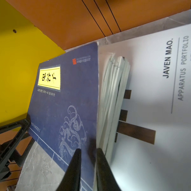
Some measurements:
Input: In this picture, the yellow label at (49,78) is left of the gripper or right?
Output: left
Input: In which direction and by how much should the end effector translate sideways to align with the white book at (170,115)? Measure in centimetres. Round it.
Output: right by 8 cm
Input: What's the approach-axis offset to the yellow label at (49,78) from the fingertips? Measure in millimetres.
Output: approximately 110 mm
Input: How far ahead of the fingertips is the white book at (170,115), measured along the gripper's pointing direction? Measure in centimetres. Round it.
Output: approximately 2 cm
